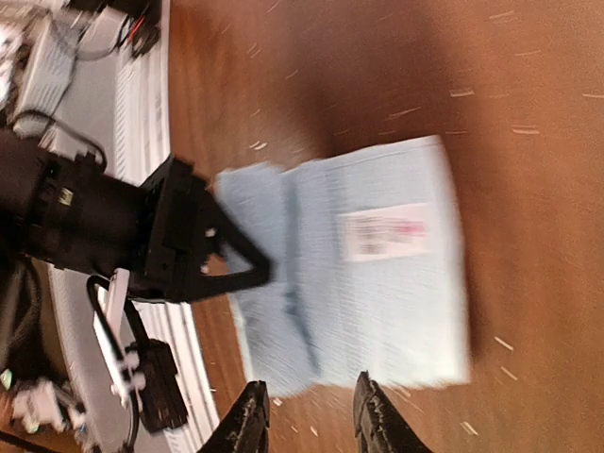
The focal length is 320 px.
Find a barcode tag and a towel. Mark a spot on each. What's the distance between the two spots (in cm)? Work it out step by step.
Barcode tag: at (393, 231), depth ≈ 19.7 cm
Towel: at (357, 228), depth ≈ 20.9 cm
Offset across the image ≈ 2.1 cm
Depth offset = 20.9 - 19.7 = 1.2 cm
Straight-line distance = √(offset across the image² + depth offset²) = √(2.1² + 1.2²) = 2.4 cm
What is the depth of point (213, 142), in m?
0.292
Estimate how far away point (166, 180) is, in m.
0.148
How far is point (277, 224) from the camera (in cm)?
22.8
